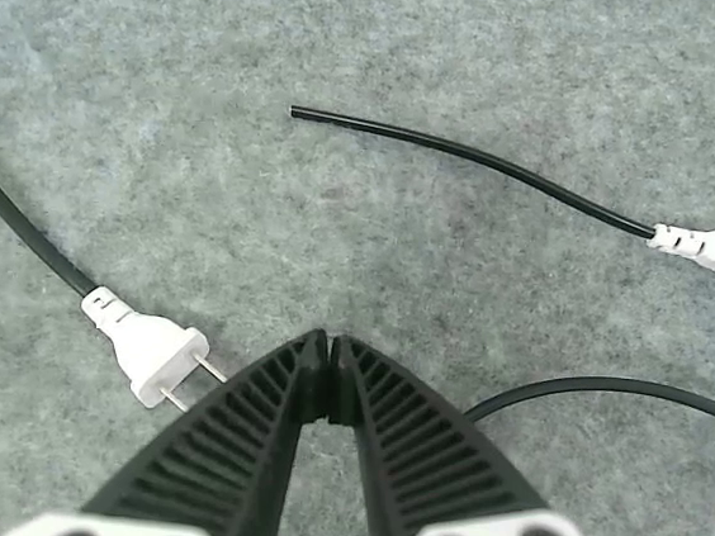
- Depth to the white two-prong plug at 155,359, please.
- 163mm.
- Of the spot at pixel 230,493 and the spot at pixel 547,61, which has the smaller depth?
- The spot at pixel 230,493.
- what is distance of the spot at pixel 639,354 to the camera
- 187mm.
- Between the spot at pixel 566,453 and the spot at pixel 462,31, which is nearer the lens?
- The spot at pixel 566,453.
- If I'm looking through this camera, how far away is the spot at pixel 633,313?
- 191mm.
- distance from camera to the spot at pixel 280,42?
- 211mm.
